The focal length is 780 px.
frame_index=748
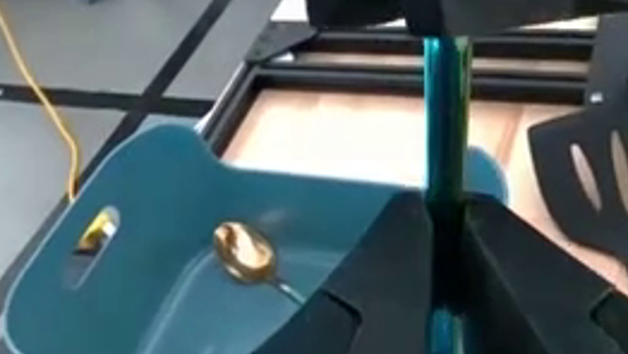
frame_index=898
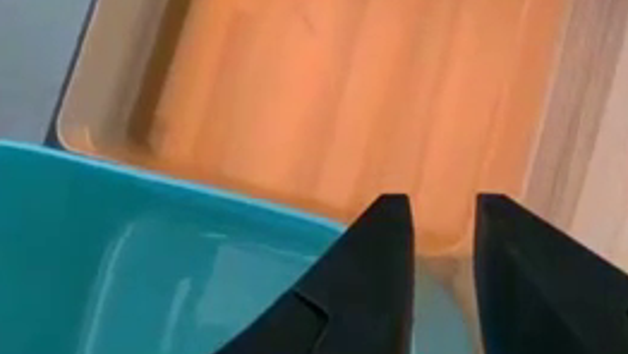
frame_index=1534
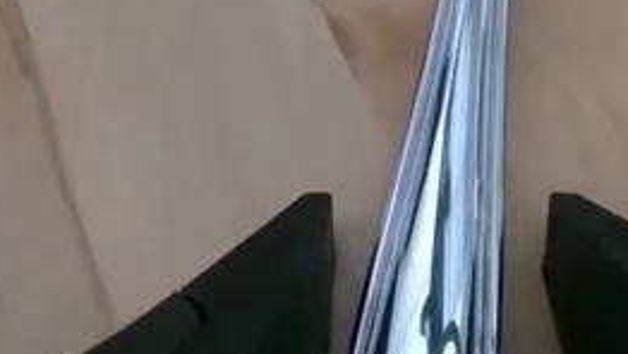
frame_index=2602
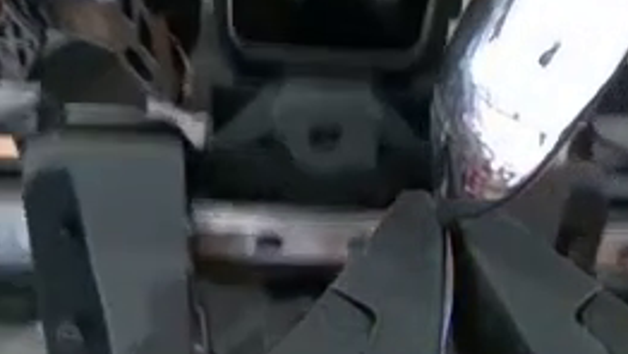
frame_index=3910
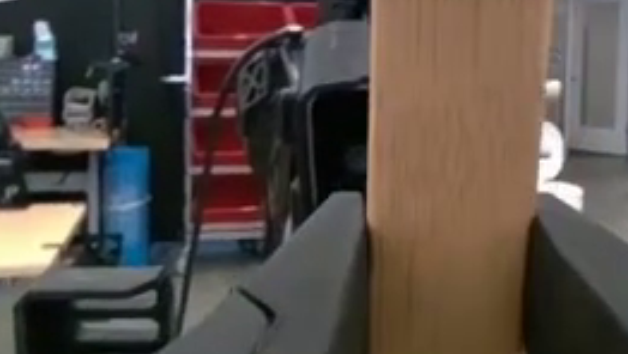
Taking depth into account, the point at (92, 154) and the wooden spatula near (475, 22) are 177.6 inches apart.
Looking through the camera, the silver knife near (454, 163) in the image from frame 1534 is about 4.2 inches away.
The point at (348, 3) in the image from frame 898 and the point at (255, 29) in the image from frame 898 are 2.5 inches apart.
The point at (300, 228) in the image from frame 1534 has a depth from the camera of 3.7 inches.
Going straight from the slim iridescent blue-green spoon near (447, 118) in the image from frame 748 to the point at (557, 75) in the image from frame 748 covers 22.0 inches.
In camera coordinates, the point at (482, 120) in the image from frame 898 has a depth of 15.3 inches.
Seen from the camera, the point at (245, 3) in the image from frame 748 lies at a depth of 98.4 inches.
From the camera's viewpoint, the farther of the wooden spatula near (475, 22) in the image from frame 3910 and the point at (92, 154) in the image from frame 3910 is the point at (92, 154) in the image from frame 3910.
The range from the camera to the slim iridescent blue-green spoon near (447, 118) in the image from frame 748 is 3.8 inches.
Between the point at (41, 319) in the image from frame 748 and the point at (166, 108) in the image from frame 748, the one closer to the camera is the point at (41, 319) in the image from frame 748.
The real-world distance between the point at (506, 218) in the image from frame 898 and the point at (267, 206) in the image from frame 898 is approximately 8.3 inches.
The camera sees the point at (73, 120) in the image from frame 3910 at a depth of 187.7 inches.
